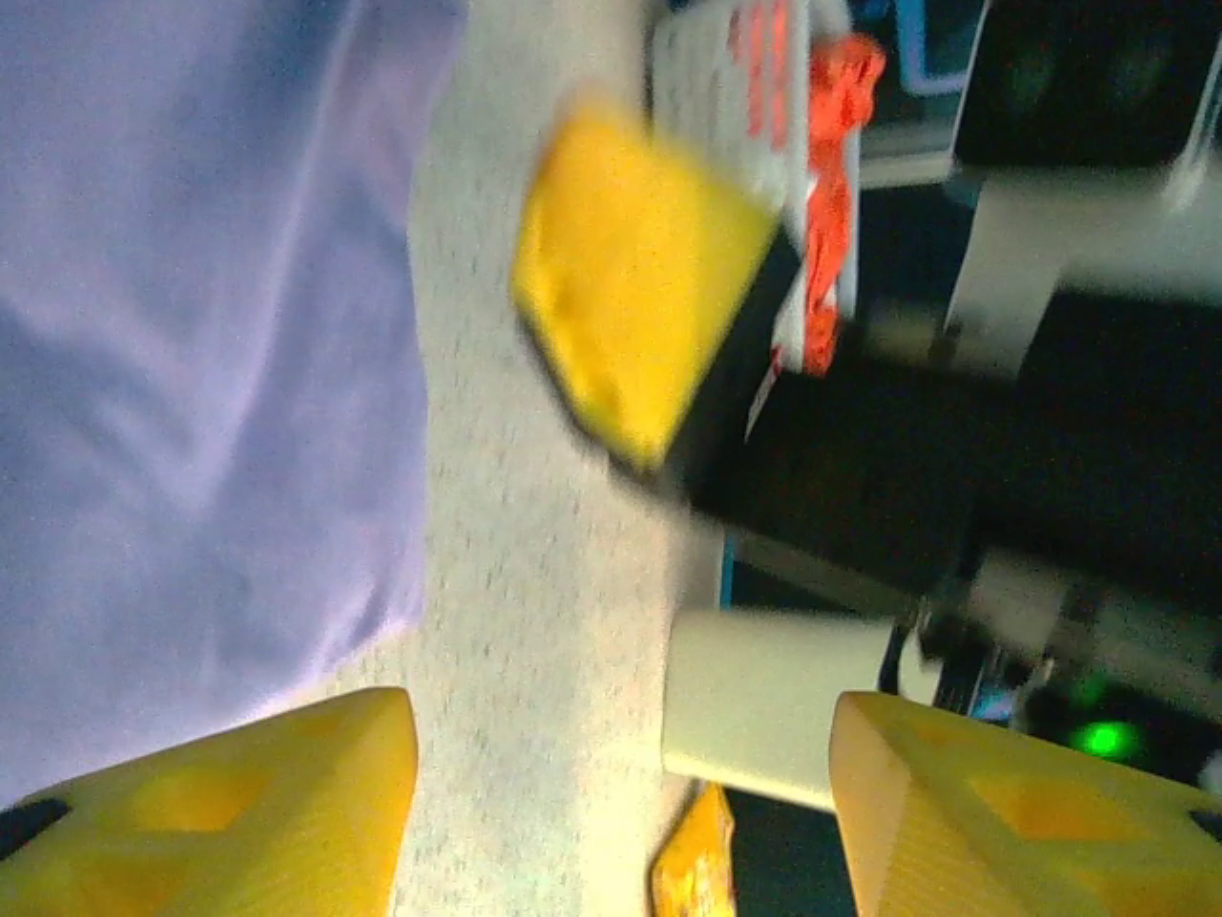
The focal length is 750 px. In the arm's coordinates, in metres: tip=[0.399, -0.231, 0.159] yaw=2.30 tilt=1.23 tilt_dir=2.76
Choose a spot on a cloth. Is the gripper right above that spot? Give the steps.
Cloth: pixel (214, 381)
Where the gripper would land: (32, 629)
Offset right in the image ≈ 0.041 m
Offset up in the image ≈ 0.049 m
Image right, in the arm's axes = (cos(yaw), sin(yaw)) = (cos(2.30), sin(2.30)) = (-0.666, 0.746)
Image up, in the arm's axes = (-sin(yaw), cos(yaw)) = (-0.746, -0.666)
Move = offset right * image right + offset up * image up = 0.041 * (-0.666, 0.746) + 0.049 * (-0.746, -0.666) = (-0.064, -0.002) m
Goal = tip + move = (0.399, -0.231) + (-0.064, -0.002) = (0.335, -0.233) m
Distance to move = sqrt((-0.064)^2 + (-0.002)^2) = 0.064 m
Lined up (within 0.02 m)? 0.064 >= 0.02, so no
